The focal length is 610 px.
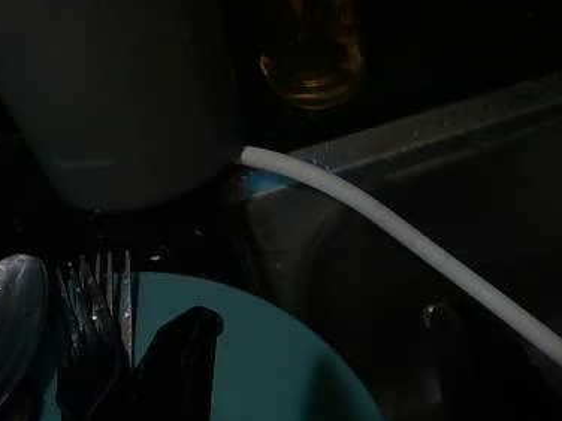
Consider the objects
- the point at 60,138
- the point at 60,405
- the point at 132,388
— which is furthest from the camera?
the point at 60,138

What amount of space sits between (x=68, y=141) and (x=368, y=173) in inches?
6.28

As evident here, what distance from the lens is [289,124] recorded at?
0.35 meters

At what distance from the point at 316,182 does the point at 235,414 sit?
0.522 ft

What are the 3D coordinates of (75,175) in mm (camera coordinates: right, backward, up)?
(-99, -291, 17)

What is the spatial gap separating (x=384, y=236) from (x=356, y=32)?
0.375ft

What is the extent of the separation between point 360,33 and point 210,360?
28.3 centimetres

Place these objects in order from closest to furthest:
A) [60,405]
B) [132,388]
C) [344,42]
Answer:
[132,388] → [60,405] → [344,42]

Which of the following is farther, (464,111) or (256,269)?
(464,111)

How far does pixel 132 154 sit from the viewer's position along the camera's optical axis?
11.17 inches

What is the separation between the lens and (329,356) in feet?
0.60

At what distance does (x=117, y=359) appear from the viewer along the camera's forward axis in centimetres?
20.9

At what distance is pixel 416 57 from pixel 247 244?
16.2 cm

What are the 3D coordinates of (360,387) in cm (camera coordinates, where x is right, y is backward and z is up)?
(2.2, -17.0, -5.0)

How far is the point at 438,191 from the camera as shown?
0.35m

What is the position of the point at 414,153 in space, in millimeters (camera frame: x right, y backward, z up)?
(75, -346, 32)

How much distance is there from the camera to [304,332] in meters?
0.19

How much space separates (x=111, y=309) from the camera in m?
0.22

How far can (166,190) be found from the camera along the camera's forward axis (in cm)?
29.7

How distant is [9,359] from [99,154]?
10.8 cm

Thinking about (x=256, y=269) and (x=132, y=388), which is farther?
(x=256, y=269)

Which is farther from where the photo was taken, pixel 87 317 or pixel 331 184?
pixel 331 184

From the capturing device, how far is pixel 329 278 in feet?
1.06
